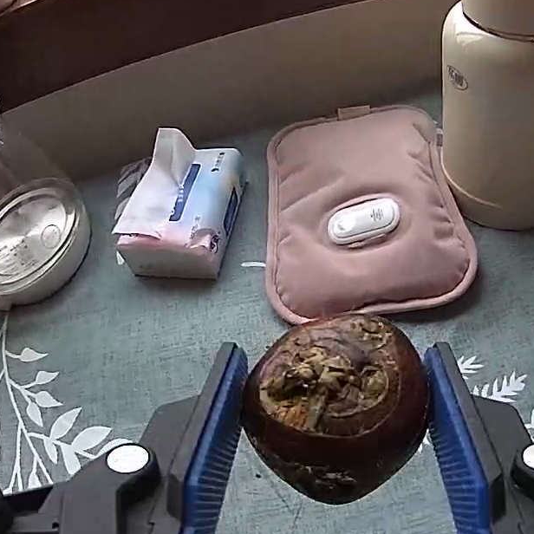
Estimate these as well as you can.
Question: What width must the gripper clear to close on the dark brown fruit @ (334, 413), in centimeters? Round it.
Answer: About 4 cm, judging by the image.

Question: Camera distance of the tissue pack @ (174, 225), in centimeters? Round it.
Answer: Depth: 45 cm.

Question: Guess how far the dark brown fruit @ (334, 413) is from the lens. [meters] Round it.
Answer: Close to 0.10 m.

